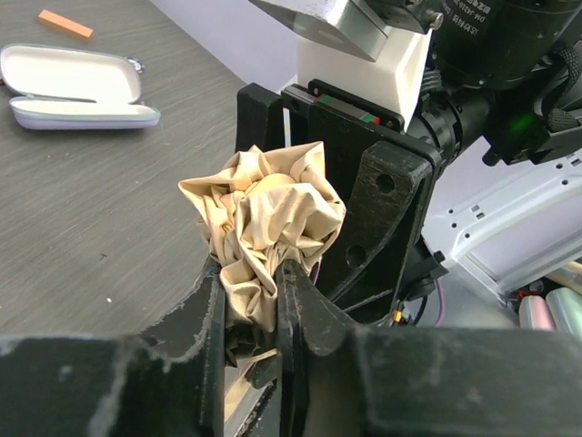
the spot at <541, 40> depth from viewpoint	17 cm
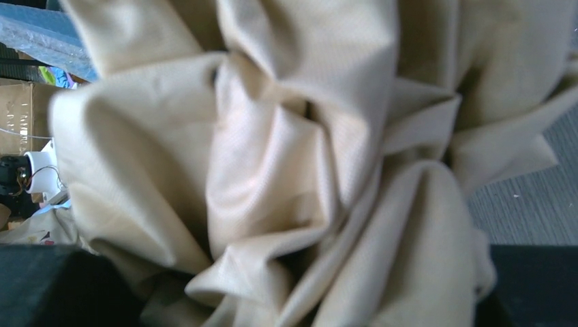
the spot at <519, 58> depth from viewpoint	6 cm
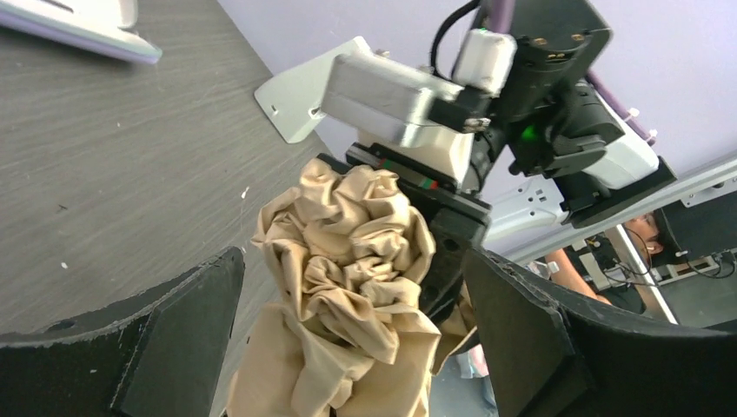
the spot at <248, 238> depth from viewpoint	48 cm
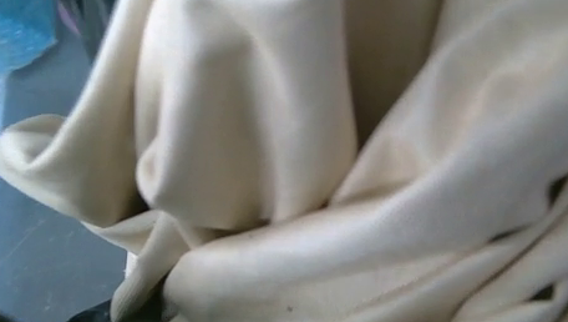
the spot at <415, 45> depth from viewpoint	7 cm
